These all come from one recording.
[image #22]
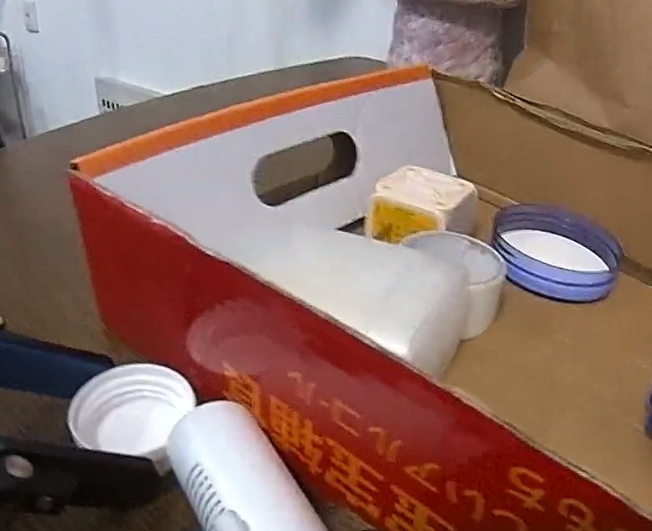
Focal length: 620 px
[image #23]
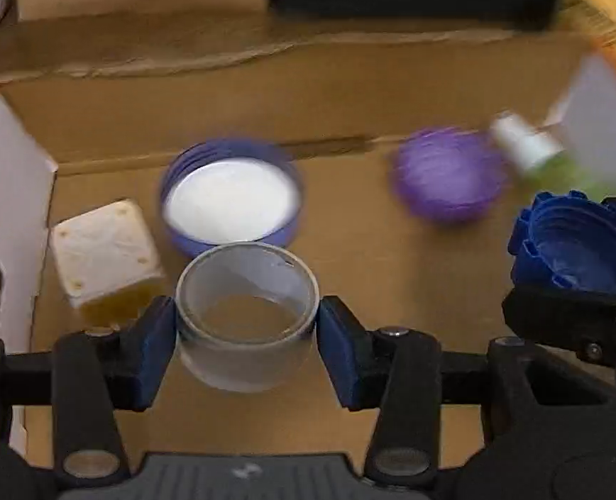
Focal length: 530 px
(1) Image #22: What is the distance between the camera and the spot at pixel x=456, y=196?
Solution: Approximately 28.4cm
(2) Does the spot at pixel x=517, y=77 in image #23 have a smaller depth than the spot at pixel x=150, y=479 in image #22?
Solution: Nope
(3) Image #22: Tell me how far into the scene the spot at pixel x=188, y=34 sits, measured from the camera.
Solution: Approximately 96.8cm
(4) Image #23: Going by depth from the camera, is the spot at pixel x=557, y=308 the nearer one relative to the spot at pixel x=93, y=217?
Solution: Yep
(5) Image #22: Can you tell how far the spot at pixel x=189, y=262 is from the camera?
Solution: Approximately 17.0cm
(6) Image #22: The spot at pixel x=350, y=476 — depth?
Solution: Approximately 15.5cm
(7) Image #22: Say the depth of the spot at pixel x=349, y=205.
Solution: Approximately 31.2cm
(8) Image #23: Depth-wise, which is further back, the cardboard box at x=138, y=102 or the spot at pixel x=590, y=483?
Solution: The cardboard box at x=138, y=102
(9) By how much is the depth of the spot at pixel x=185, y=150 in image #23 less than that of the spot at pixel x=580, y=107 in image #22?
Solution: 20.3cm
